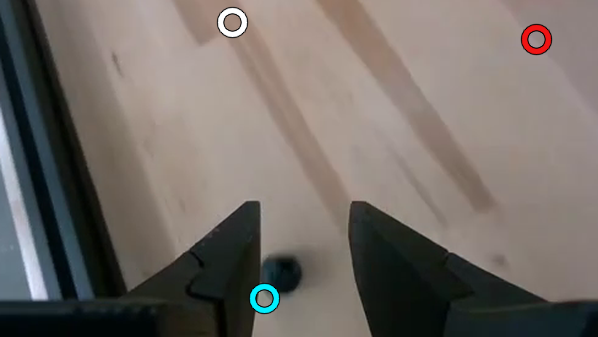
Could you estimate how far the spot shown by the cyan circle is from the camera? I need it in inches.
5.8
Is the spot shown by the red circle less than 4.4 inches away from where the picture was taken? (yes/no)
no
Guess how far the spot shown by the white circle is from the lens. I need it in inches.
6.9
